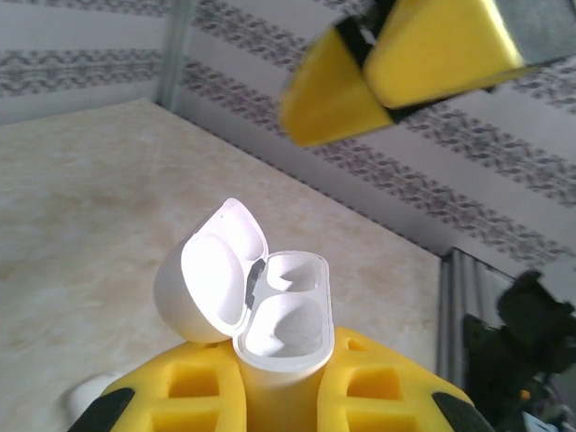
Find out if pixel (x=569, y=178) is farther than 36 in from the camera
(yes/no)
No.

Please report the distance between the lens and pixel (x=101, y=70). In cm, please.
I'd estimate 67.3 cm.

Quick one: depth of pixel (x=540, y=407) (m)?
About 0.475 m.

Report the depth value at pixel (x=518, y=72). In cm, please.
About 10.8 cm from the camera.

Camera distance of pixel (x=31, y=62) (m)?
Looks like 0.549 m.

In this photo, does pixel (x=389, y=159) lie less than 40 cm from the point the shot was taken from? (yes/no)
No.

